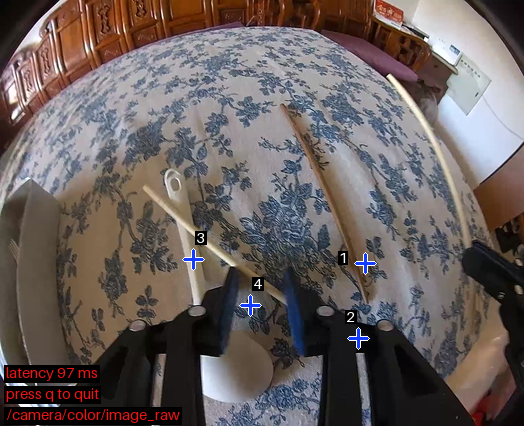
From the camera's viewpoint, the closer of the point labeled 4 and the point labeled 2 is the point labeled 2.
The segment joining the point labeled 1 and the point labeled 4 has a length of 0.090 metres.
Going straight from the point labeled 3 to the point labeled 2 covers 0.110 metres.
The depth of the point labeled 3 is 0.130 metres.
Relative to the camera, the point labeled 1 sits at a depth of 0.136 metres.
